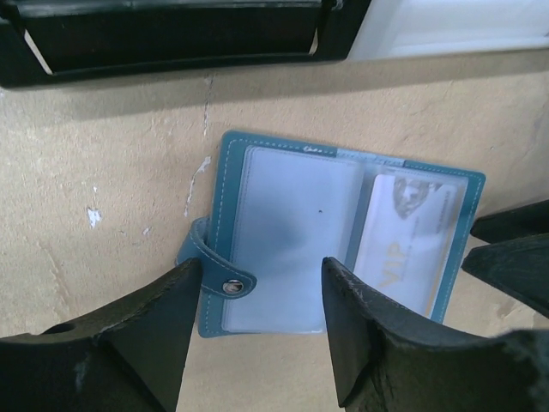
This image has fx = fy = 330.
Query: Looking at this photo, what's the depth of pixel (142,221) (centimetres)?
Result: 15.4
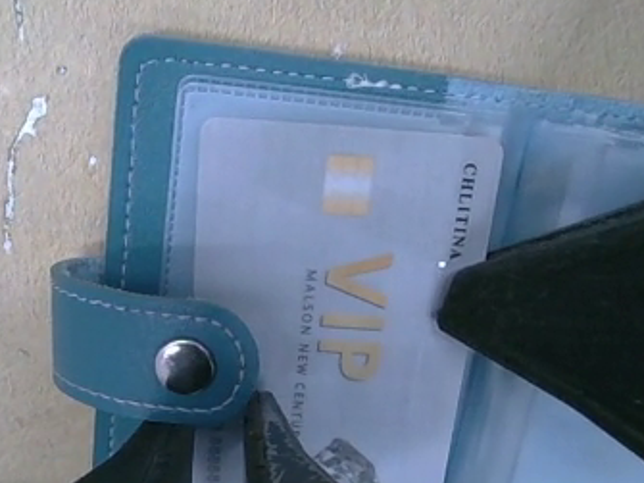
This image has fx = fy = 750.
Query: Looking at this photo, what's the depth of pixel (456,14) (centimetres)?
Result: 14.0
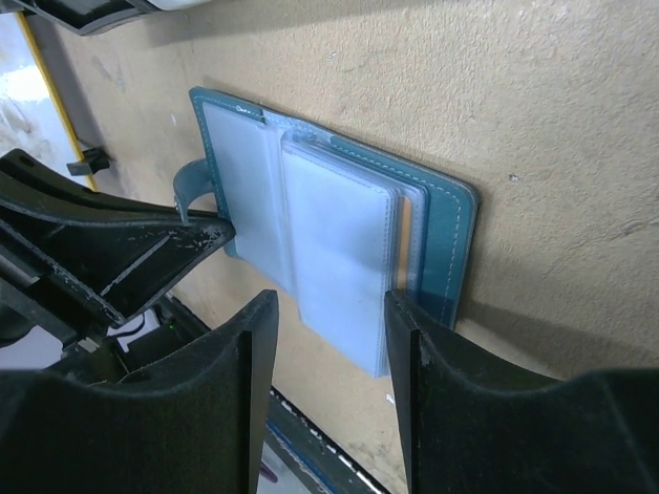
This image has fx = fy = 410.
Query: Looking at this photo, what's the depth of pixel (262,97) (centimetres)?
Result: 17.6
